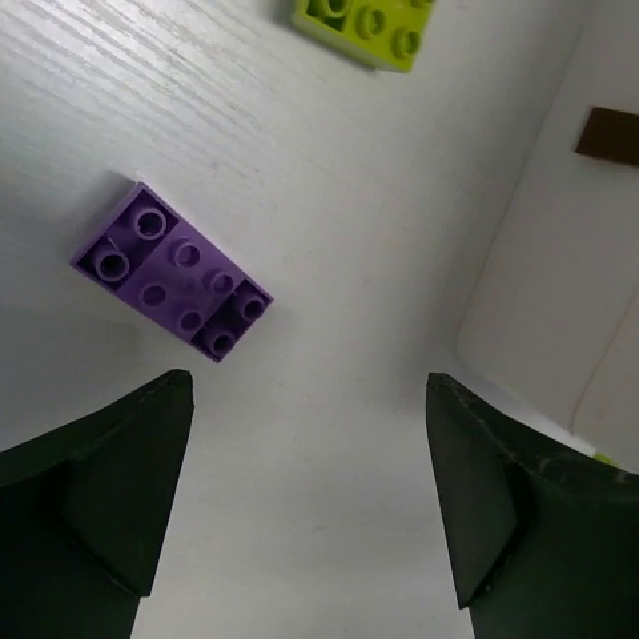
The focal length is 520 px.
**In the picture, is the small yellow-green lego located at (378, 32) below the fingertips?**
no

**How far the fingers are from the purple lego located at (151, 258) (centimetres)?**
6.1 centimeters

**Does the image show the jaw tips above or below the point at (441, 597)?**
above

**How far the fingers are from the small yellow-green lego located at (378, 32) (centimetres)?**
11.3 centimeters

